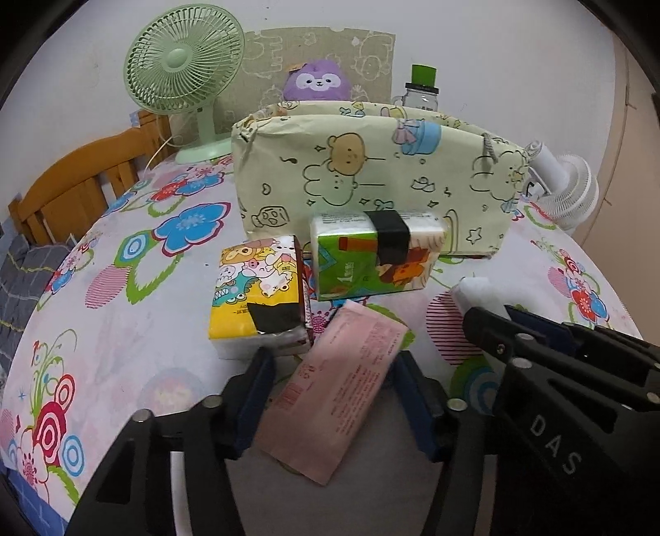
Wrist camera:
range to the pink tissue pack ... 10.5 centimetres
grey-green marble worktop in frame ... no
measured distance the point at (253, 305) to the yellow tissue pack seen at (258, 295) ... 0.7 centimetres
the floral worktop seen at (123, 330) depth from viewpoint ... 13.1 centimetres
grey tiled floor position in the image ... not in view
